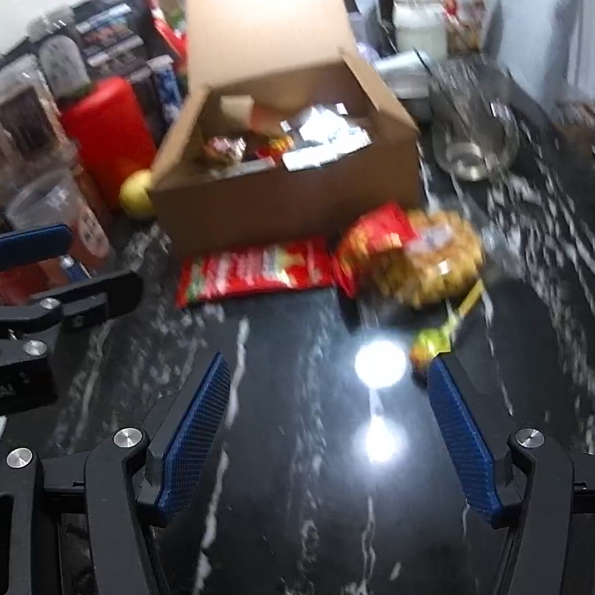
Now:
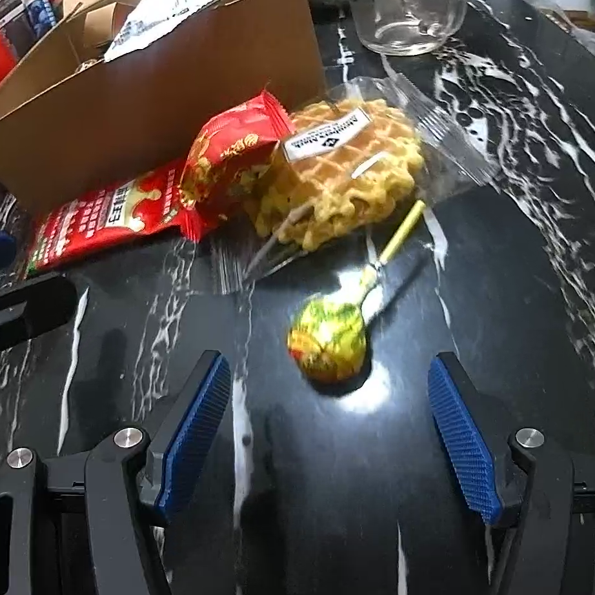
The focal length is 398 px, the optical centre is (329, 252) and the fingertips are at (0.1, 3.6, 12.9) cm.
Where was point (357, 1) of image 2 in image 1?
[436, 126]
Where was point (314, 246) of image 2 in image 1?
[420, 307]
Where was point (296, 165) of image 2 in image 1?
[412, 256]
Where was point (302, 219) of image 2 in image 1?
[413, 289]
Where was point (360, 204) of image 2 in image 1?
[447, 284]
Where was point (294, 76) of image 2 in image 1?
[402, 193]
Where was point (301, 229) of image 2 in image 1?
[412, 296]
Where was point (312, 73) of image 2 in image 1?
[413, 192]
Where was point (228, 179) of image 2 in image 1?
[377, 262]
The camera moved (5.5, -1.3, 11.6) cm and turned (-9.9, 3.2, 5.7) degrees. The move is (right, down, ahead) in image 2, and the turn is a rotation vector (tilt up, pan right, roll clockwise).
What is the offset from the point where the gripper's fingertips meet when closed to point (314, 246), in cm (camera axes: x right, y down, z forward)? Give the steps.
Same point in image 1: (420, 307)
Lens distortion: small
With the camera's turn undone = (420, 307) rotated by (9.9, -3.2, -5.7) degrees = (398, 230)
Parallax in x = 398 − 314 = 84 px
Pixels from centre = 398 − 329 = 69 px
Depth = (focal length × move right − pixels from centre × move ahead) ÷ parallax = (398 × 5.5 − 69 × 11.6) ÷ 84 = (2189 − 800.4) ÷ 84 = 1388.6 ÷ 84 = 16.5 cm
Right of the camera = (x − centre x) × depth ÷ focal length = (314 − 329) × 16.5 ÷ 398 = -0.6 cm
Down from the camera = (y − centre y) × depth ÷ focal length = (246 − 252) × 16.5 ÷ 398 = -0.2 cm
Offset = (right, down, depth) − fingertips = (-0.6, -0.2, 16.5) − (0.1, 3.6, 12.9) = (-0.7, -3.8, 3.6) cm
If I closed now, would that point be between the fingertips? no
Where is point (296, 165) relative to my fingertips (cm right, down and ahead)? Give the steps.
Same point in image 1: (412, 256)
Lens distortion: small
With the camera's turn undone = (412, 256) rotated by (9.9, -3.2, -5.7) degrees = (387, 180)
Parallax in x = 387 − 296 = 91 px
Pixels from centre = 387 − 329 = 58 px
Depth = (focal length × move right − pixels from centre × move ahead) ÷ parallax = (398 × 5.5 − 58 × 11.6) ÷ 91 = (2189 − 672.8) ÷ 91 = 1516.2 ÷ 91 = 16.7 cm
Right of the camera = (x − centre x) × depth ÷ focal length = (296 − 329) × 16.7 ÷ 398 = -1.4 cm
Down from the camera = (y − centre y) × depth ÷ focal length = (165 − 252) × 16.7 ÷ 398 = -3.7 cm
Offset = (right, down, depth) − fingertips = (-1.4, -3.7, 16.7) − (0.1, 3.6, 12.9) = (-1.5, -7.3, 3.8) cm
If I closed now, would that point be between the fingertips? no
